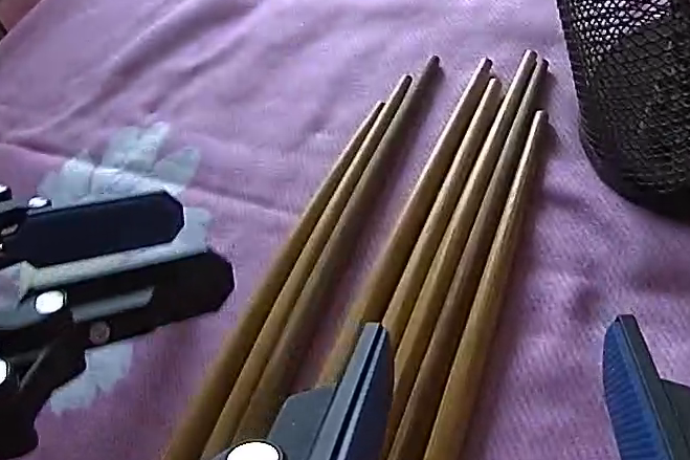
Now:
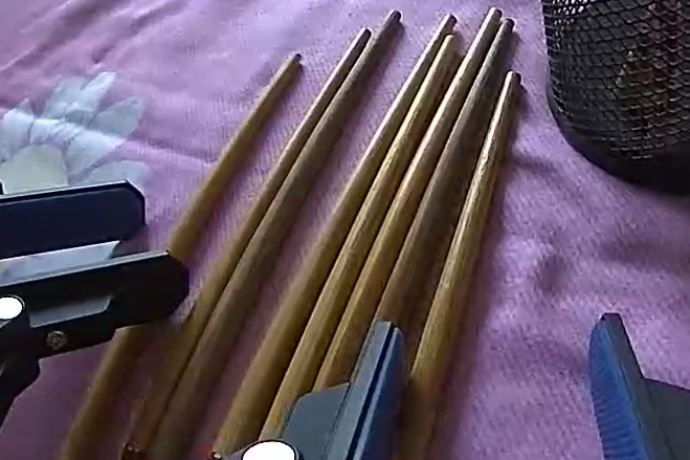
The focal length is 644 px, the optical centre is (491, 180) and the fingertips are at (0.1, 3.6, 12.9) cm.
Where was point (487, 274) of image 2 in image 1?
[521, 304]
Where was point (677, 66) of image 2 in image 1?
out of view
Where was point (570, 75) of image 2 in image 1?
[597, 113]
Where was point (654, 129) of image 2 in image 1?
[677, 164]
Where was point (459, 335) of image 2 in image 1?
[489, 358]
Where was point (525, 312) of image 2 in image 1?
[561, 341]
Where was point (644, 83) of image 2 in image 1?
[666, 117]
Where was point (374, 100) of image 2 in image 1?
[417, 143]
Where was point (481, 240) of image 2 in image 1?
[510, 270]
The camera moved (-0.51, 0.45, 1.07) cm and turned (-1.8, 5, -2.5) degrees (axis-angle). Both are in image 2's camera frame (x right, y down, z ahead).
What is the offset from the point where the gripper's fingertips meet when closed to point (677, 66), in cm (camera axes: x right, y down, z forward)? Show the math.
Same point in image 1: out of view, so can't triangulate
Depth by eye ≈ 12.3 cm
Right of the camera ≈ 3.7 cm
Down from the camera ≈ -2.3 cm
Offset = (right, down, depth) - fingertips = (3.7, -2.3, 12.3) - (0.1, 3.6, 12.9) = (3.6, -5.9, -0.6) cm
If I closed now, would that point be between the fingertips? no
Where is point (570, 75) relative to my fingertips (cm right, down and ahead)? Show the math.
Same point in image 1: (597, 113)
Lens distortion: small
Without the rotation = (597, 113) rotated by (1.8, -5, 2.5) degrees = (543, 97)
Disparity in x = 543 - 570 = -27 px
Pixels from centre = 543 - 491 = 52 px
Depth = (focal length × move right - pixels from centre × move ahead) / disparity = (644 × (-0.51) - 52 × 1.07) / (-27) = (-328.44 - 55.64) / (-27) = -384.08 / (-27) = 14.2 cm
Right of the camera = (x - centre x) × depth / focal length = (570 - 491) × 14.2 / 644 = 1.7 cm
Down from the camera = (y - centre y) × depth / focal length = (75 - 180) × 14.2 / 644 = -2.3 cm
Offset = (right, down, depth) - fingertips = (1.7, -2.3, 14.2) - (0.1, 3.6, 12.9) = (1.6, -5.9, 1.3) cm
If I closed now, would that point be between the fingertips? no
